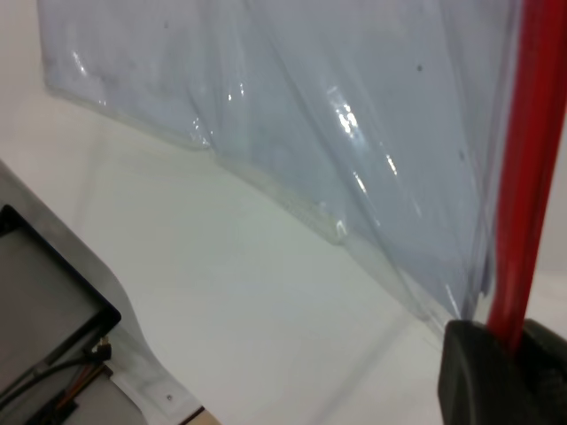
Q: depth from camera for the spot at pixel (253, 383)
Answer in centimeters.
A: Looks like 28.2 cm.
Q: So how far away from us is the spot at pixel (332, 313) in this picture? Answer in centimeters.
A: It's about 24.7 cm away.
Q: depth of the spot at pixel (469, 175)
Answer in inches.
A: Around 7.1 in.
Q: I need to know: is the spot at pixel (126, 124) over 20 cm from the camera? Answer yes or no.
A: yes
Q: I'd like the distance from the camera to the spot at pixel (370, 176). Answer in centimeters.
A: Estimated at 19.4 cm.
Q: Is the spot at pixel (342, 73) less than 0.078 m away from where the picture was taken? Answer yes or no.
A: no
